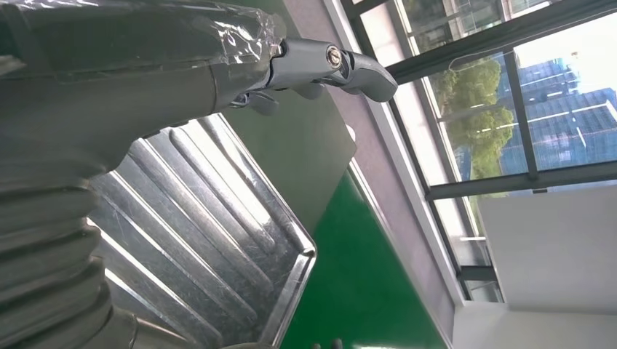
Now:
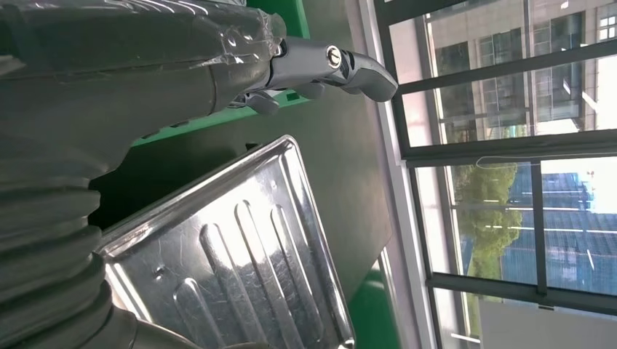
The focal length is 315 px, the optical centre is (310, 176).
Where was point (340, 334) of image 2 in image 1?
[298, 245]
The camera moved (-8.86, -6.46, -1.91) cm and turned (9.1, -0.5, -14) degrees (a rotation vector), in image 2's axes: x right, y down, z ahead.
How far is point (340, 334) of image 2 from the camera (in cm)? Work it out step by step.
Match in image 1: (298, 245)
Lens distortion: small
With the camera's turn undone = (298, 245) rotated by (-9.1, 0.5, 14) degrees = (277, 294)
Shift in x = 277 - 340 = -63 px
Pixels from centre = 277 - 310 = -33 px
Depth = (focal length * move right - pixels from centre * move ahead) / shift = (315 * (-8.86) - (-33) * (-1.91)) / (-63) = (-2790.9 - 63.03) / (-63) = -2853.93 / (-63) = 45.3 cm
